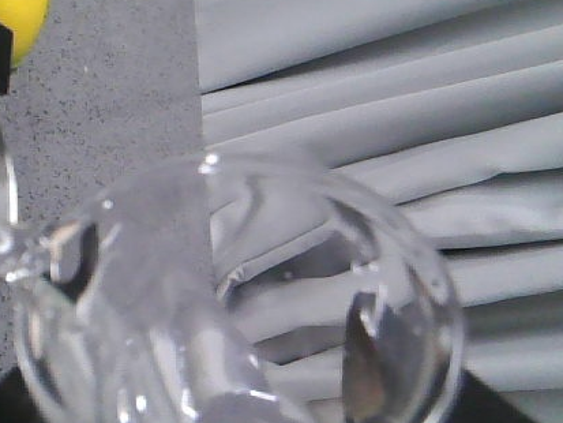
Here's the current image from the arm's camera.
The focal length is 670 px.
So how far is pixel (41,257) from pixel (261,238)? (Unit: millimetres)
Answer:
60 millimeters.
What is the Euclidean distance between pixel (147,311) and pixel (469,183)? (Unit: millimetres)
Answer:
464 millimeters.
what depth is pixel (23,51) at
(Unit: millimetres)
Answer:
280 millimeters.
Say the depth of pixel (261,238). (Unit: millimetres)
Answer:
132 millimeters.
